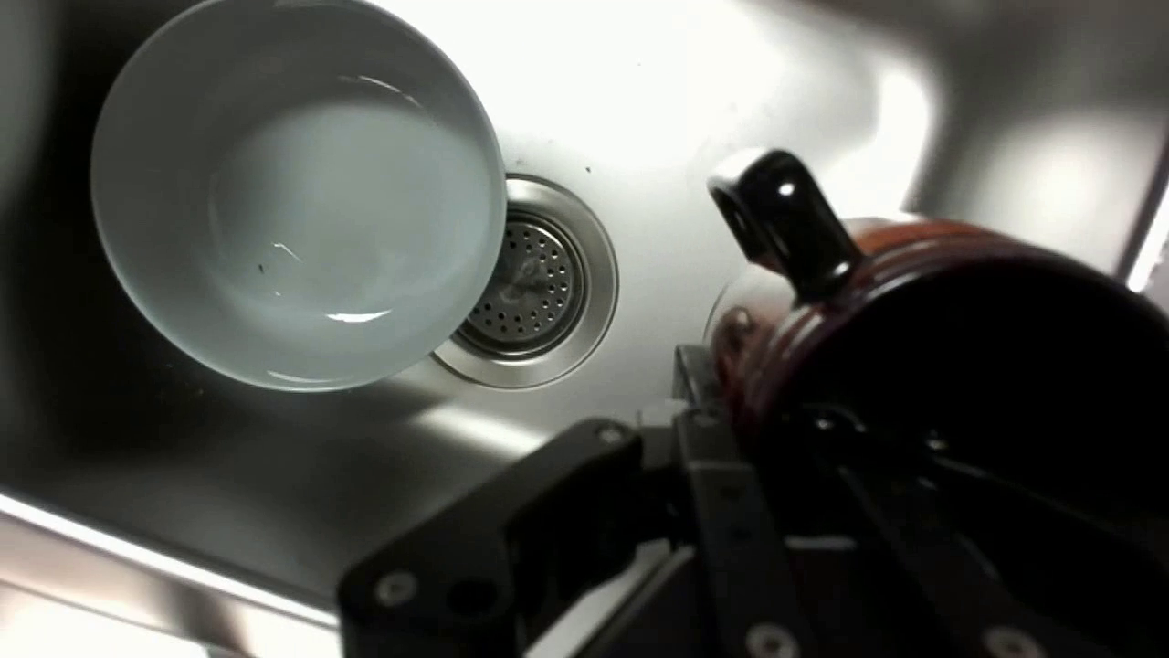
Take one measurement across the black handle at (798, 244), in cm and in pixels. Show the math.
True size ≈ 3.2 cm
Endpoints: (746, 164), (831, 296)
Size in the image = √((831 − 746)² + (296 − 164)²) = 157 px
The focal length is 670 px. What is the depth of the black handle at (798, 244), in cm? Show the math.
Distance = focal length × true size ÷ size in the image = 670 × 3.2 ÷ 157 = 13.7 cm
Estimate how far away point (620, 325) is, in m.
0.38
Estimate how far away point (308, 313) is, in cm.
35.5
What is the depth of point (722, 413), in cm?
13.4
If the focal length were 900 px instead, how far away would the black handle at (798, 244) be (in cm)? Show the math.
Distance = focal length × true size ÷ size in the image = 900 × 3.2 ÷ 157 = 18.3 cm
